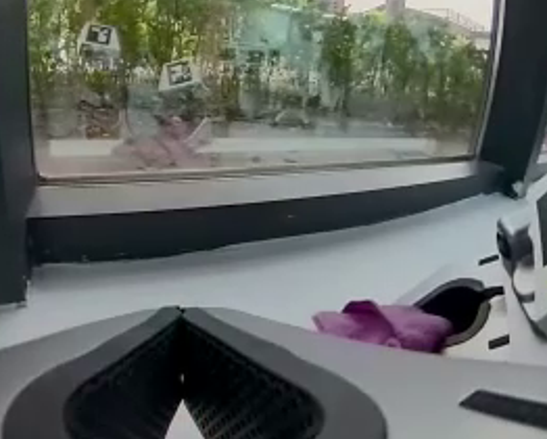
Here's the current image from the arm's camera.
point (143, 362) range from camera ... 8.2 cm
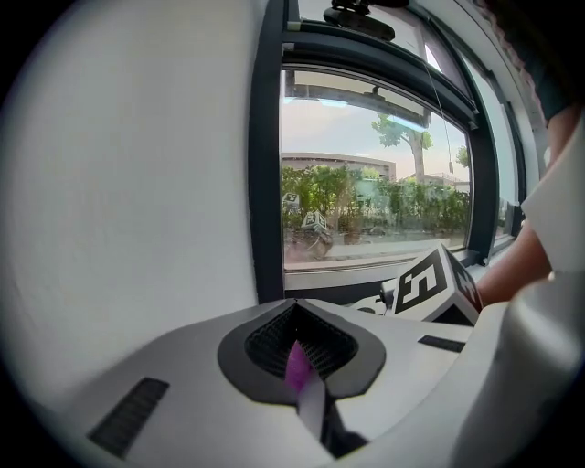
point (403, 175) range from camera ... 32.8 cm
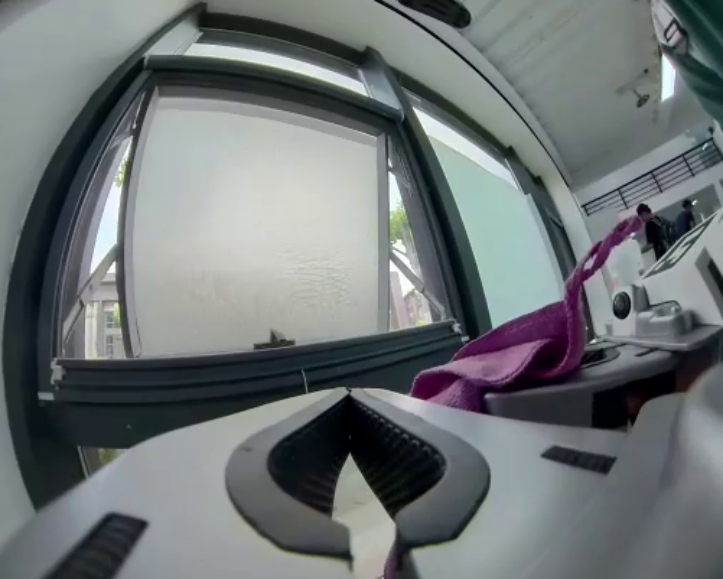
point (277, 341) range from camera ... 56.5 cm
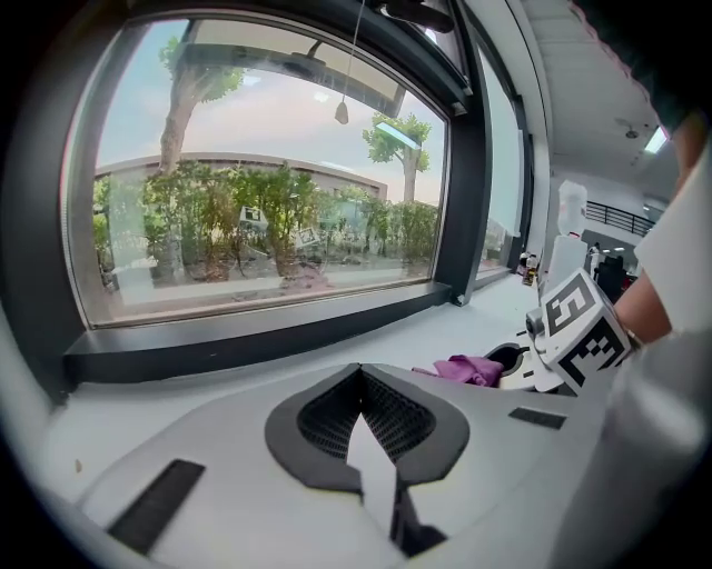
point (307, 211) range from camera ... 28.5 cm
